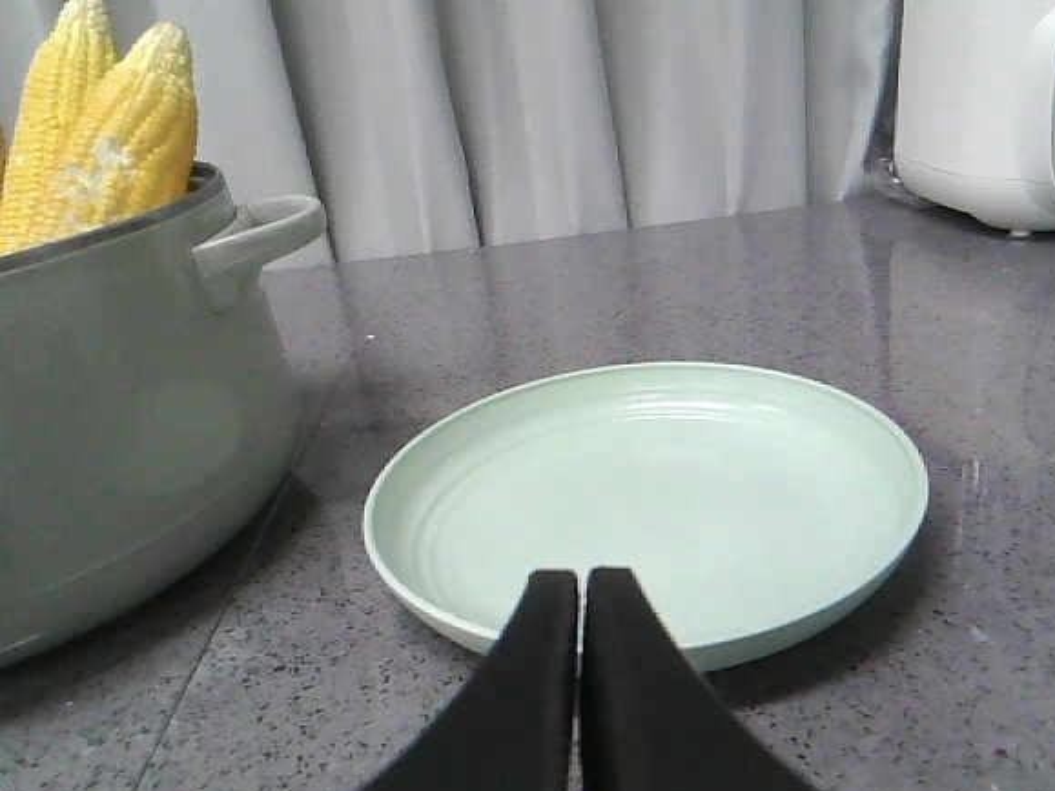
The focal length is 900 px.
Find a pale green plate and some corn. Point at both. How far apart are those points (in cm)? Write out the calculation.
Pale green plate: at (758, 496), depth ≈ 34.3 cm
Corn: at (79, 50), depth ≈ 39.6 cm
Offset across the image ≈ 34.3 cm
Depth offset = 39.6 − 34.3 = 5.3 cm
Distance = √(offset across the image² + depth offset²) = √(34.3² + 5.3²) = 34.7 cm
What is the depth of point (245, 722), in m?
0.277
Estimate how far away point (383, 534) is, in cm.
31.7
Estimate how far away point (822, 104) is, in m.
0.748
